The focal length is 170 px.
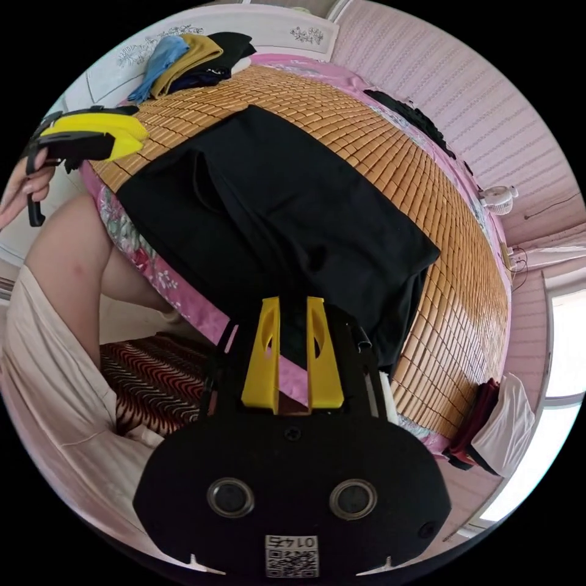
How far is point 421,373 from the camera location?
9.13 inches

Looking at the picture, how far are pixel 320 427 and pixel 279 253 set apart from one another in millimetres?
174

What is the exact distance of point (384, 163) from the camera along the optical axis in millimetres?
291

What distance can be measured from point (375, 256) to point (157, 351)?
0.52m

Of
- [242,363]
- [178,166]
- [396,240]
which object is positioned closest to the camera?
[242,363]

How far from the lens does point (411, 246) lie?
0.818 feet

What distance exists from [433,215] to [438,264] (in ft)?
0.47

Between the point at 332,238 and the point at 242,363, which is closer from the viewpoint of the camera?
the point at 242,363

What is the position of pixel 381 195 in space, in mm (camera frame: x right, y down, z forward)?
(161, -190, 257)

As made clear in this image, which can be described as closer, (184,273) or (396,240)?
(184,273)

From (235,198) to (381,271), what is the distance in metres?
0.22

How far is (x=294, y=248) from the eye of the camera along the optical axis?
19.2cm

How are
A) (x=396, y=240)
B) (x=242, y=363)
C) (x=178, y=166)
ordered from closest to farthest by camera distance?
(x=242, y=363), (x=178, y=166), (x=396, y=240)

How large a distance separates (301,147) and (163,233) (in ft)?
0.82

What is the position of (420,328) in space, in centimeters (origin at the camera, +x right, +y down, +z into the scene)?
(21.4, 4.9, 24.2)

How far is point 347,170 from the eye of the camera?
0.795ft

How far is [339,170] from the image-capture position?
0.24 m

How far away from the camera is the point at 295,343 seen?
189mm

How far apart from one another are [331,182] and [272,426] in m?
0.29

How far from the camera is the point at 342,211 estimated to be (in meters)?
0.22

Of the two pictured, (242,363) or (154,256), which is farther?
(154,256)

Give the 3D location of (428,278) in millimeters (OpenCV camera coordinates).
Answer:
(255, -40, 263)

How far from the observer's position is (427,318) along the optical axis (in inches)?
9.80
